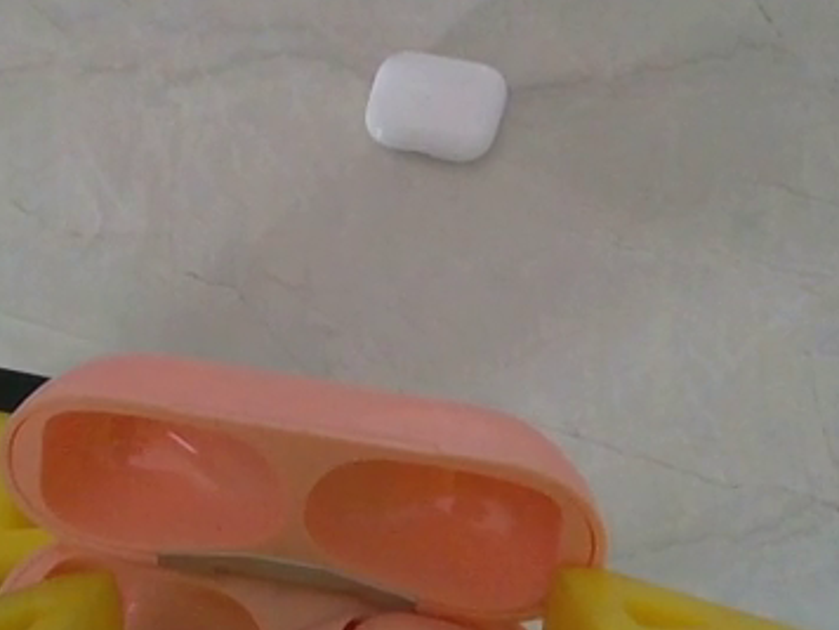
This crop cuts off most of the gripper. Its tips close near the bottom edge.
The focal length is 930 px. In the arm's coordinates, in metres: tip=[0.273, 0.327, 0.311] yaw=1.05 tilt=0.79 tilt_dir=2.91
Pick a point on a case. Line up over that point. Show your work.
Case: at (255, 508)
Going straight down, the gripper lands at: (329, 619)
Gap right in the picture ≈ -0.006 m
Gap up in the picture ≈ 0.011 m
Picture right, in the arm's axes = (cos(yaw), sin(yaw)) = (cos(1.05), sin(1.05)) = (0.498, 0.867)
Picture up, in the arm's axes = (-sin(yaw), cos(yaw)) = (-0.867, 0.498)
Move = gap right × picture right + gap up × picture up = -0.006 × (0.498, 0.867) + 0.011 × (-0.867, 0.498) = (-0.013, 0.000) m
Goal = tip + move = (0.273, 0.327) + (-0.013, 0.000) = (0.260, 0.327) m
Distance to move = √((-0.013)² + 0.000²) = 0.013 m
Lined up before moving (within 0.02 m)? 0.013 < 0.02, so yes
